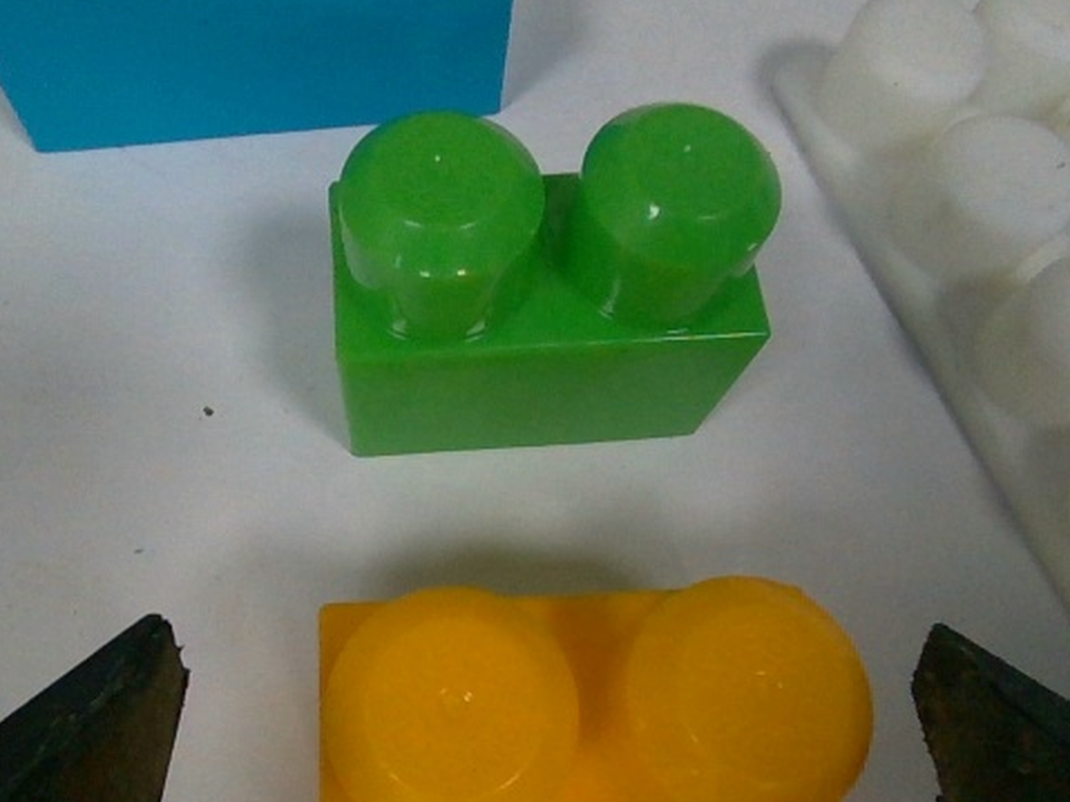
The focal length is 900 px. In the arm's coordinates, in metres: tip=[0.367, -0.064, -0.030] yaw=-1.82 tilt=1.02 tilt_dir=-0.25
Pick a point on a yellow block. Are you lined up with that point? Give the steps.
Yellow block: at (593, 718)
Spot straight below the gripper: (545, 648)
Error right in the picture ≈ 0.005 m
Error up in the picture ≈ -0.007 m
Picture right, in the arm's axes = (cos(yaw), sin(yaw)) = (cos(-1.82), sin(-1.82)) = (-0.247, -0.969)
Picture up, in the arm's axes = (-sin(yaw), cos(yaw)) = (0.969, -0.247)
Move = error right * picture right + error up * picture up = 0.005 * (-0.247, -0.969) + (-0.007) * (0.969, -0.247) = (-0.008, -0.003) m
Target = tip + move = (0.367, -0.064) + (-0.008, -0.003) = (0.359, -0.067) m
Length of the move = sqrt((-0.008)^2 + (-0.003)^2) = 0.009 m
Lined up (within 0.02 m)? 0.009 < 0.02, so yes
